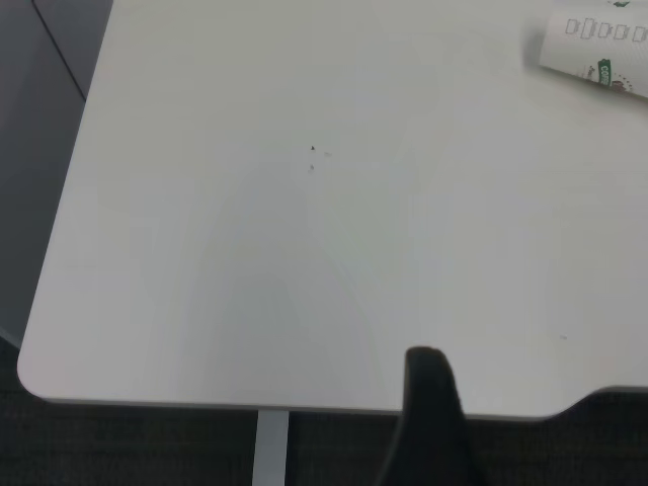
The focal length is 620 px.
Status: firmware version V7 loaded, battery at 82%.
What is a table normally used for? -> It provides a flat surface for placing things on or working at.
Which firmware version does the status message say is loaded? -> V7
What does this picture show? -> A mostly bare white tabletop seen from above, with a printed white paper cup lying at the top right and dark gripper parts at the bottom edge.
how far away is pixel (409,113) from pixel (289,353)
Answer in metres. -> 0.256 m
between pixel (289,353) and pixel (409,113) which is further from camera -> pixel (409,113)
Could you estimate how far the pale table leg near (270,449) is from the camera, in metres? -> 1.177 m
Distance from the pale table leg near (270,449) to pixel (529,416), in metres? -> 0.806 m
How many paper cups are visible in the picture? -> Just one.
